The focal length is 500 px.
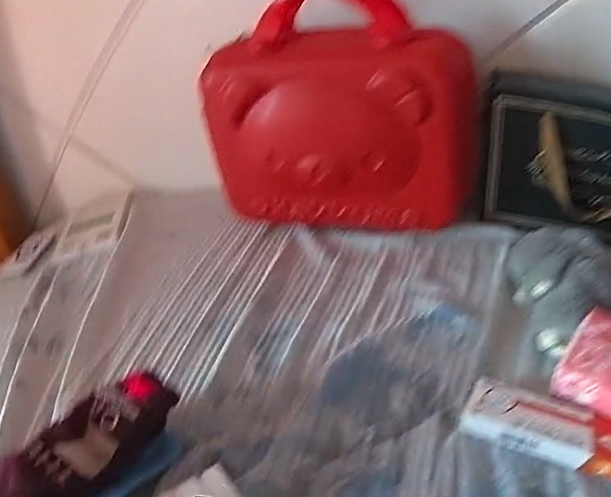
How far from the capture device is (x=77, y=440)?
1.010 feet

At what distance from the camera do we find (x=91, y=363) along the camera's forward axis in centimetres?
46.9

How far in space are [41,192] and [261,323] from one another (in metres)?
0.562

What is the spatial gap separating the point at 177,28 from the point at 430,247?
446mm

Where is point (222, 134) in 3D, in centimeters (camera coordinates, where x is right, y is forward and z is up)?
(-9.3, 54.3, 12.7)

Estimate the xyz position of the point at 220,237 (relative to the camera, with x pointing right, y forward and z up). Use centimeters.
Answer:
(-10.6, 62.8, 1.6)

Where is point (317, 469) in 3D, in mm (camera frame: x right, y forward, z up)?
(7, 339, -158)

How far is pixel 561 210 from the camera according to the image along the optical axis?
20.82 inches

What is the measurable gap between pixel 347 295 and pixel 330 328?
5.1 cm

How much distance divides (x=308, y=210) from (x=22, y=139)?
1.752 feet

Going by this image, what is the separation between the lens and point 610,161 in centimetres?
47.5

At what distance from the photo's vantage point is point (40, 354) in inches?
19.36

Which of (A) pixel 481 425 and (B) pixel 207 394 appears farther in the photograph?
(B) pixel 207 394

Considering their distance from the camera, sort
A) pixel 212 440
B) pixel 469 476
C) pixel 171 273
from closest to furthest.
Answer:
pixel 469 476 < pixel 212 440 < pixel 171 273

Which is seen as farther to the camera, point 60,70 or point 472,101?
point 60,70

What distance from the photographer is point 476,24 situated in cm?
57.0

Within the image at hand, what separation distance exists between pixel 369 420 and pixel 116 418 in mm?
192

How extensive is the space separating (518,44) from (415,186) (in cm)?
25.9

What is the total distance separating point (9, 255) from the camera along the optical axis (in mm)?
755

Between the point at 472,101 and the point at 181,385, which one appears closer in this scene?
the point at 181,385

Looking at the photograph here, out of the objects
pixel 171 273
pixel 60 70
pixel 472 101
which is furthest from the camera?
pixel 60 70

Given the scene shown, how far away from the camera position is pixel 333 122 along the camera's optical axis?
19.26 inches

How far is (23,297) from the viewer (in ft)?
1.947
